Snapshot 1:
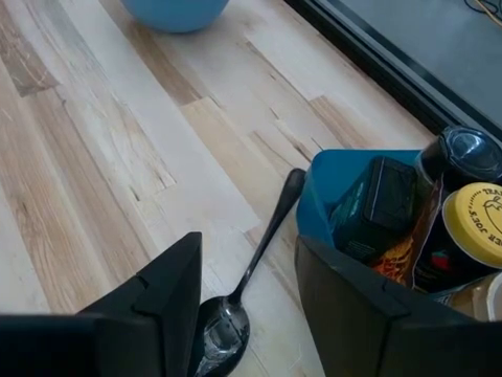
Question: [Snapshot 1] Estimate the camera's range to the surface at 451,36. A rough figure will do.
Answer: That's 2165 mm.

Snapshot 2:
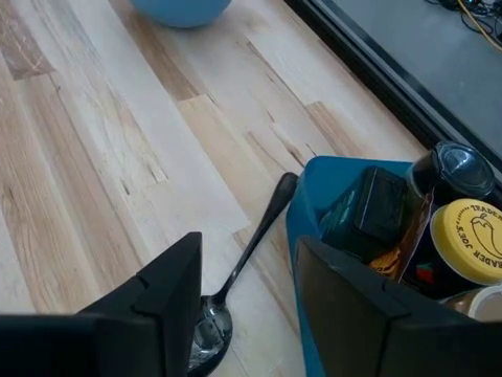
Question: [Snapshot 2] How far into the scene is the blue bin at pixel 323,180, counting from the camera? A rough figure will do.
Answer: The blue bin at pixel 323,180 sits about 278 mm away.

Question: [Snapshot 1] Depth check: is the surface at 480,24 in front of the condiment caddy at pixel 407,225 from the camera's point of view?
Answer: No

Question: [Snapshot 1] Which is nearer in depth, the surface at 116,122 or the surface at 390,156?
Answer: The surface at 390,156.

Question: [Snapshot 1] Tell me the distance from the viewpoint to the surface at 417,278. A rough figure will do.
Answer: About 236 mm from the camera.

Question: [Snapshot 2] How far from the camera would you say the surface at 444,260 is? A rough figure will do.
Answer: It's 205 mm away.

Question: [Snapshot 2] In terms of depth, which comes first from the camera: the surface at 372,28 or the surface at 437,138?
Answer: The surface at 437,138 is closer to the camera.

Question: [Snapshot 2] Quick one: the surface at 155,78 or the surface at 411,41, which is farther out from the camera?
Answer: That's the surface at 411,41.

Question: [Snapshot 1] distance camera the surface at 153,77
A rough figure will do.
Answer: Somewhere near 363 mm.

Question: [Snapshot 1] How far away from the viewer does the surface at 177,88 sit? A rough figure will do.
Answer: Maybe 361 mm.

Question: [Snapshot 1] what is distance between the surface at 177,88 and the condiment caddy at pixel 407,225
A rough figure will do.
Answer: My estimate is 260 mm.

